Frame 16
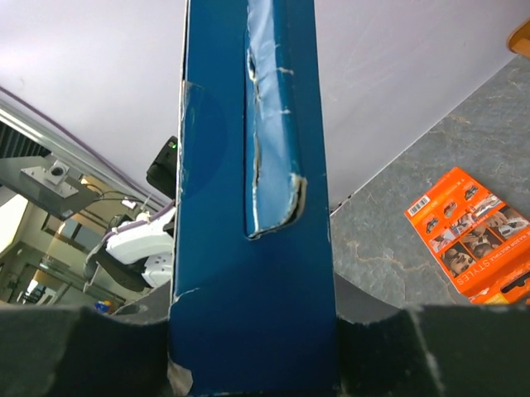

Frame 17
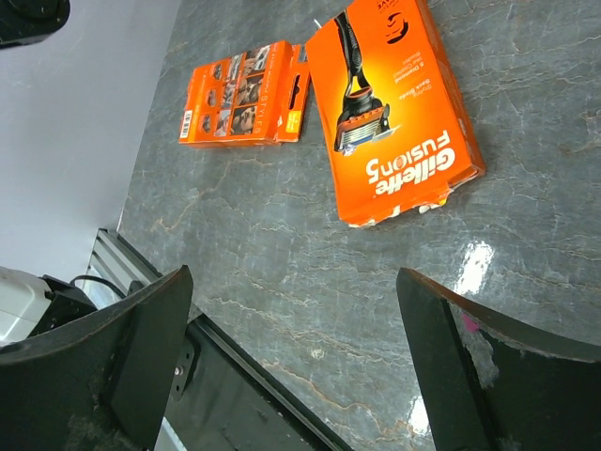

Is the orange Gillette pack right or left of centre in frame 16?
right

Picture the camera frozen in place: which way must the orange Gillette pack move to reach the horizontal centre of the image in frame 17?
left

